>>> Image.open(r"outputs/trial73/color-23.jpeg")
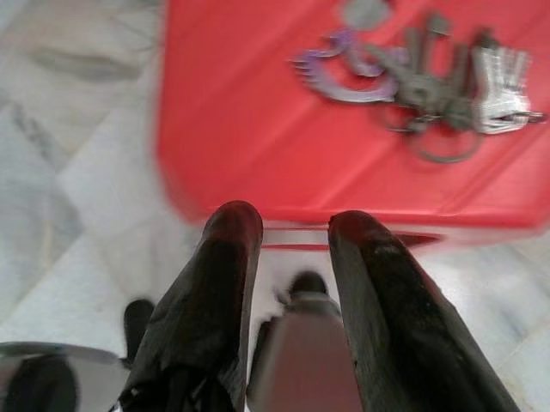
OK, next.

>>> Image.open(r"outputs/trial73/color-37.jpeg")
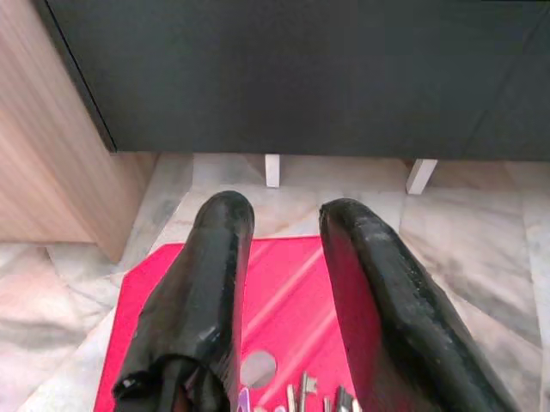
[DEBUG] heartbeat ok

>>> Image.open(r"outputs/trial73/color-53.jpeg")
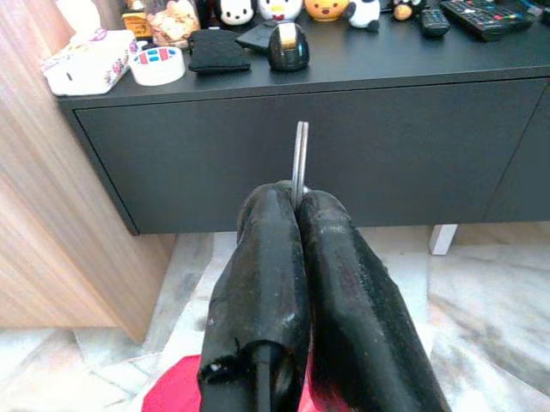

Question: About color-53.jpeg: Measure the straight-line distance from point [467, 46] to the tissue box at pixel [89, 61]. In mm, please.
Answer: 634 millimetres

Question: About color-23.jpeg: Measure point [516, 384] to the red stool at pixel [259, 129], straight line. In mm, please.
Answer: 671 millimetres

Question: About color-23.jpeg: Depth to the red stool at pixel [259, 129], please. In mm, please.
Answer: 214 millimetres

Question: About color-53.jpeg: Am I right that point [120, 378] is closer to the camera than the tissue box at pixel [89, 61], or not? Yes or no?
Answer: No

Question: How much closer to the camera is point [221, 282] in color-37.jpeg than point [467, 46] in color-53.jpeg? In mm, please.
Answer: 527 millimetres

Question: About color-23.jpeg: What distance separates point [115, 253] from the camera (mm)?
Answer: 677 millimetres

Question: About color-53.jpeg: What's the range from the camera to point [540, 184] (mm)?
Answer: 681 millimetres

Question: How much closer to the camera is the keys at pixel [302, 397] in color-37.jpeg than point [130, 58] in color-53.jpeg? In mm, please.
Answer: 313 millimetres

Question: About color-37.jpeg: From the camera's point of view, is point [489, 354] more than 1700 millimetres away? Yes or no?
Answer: No

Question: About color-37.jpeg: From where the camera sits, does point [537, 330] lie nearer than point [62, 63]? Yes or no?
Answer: No

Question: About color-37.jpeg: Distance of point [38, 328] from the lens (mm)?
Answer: 770 millimetres

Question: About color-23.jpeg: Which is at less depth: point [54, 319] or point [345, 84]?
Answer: Point [345, 84]

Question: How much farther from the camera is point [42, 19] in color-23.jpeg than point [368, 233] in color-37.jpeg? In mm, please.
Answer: 749 millimetres

